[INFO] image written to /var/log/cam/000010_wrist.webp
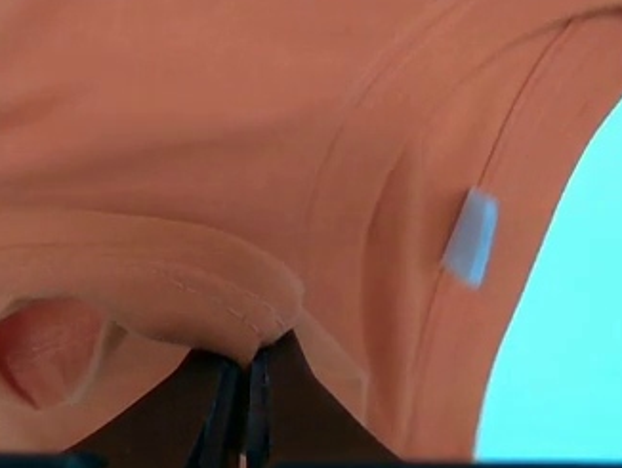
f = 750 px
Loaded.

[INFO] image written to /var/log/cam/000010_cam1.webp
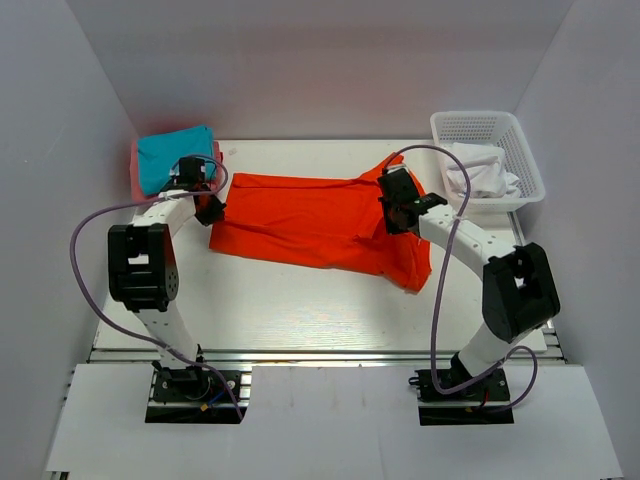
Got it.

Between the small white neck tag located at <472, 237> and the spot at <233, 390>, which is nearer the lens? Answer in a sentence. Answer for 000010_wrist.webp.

Between the spot at <233, 390> and the small white neck tag located at <472, 237>, the lens is nearest to the spot at <233, 390>.

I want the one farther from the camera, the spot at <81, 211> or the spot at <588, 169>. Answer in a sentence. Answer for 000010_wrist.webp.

For the spot at <81, 211> versus the spot at <588, 169>, the deeper object is the spot at <588, 169>.

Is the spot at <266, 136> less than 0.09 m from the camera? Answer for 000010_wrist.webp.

No.

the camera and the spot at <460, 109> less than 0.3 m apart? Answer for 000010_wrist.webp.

Yes.

